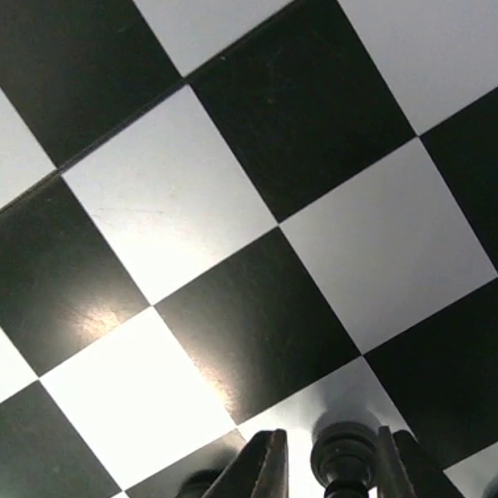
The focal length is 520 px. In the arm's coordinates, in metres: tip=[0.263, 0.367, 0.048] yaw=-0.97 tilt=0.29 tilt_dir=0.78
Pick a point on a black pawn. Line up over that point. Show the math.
Black pawn: pixel (344, 445)
Where the gripper would land: (333, 439)
Error right in the picture ~ 0.002 m
Error up in the picture ~ -0.002 m
Picture right, in the arm's axes = (cos(yaw), sin(yaw)) = (cos(-0.97), sin(-0.97)) = (0.565, -0.825)
Picture up, in the arm's axes = (-sin(yaw), cos(yaw)) = (0.825, 0.565)
Move = error right * picture right + error up * picture up = 0.002 * (0.565, -0.825) + (-0.002) * (0.825, 0.565) = (-0.001, -0.003) m
New position = tip + move = (0.263, 0.367) + (-0.001, -0.003) = (0.262, 0.364) m
Length of the move = sqrt((-0.001)**2 + (-0.003)**2) = 0.003 m
Lined up before the move (within 0.02 m)? 0.003 < 0.02, so yes
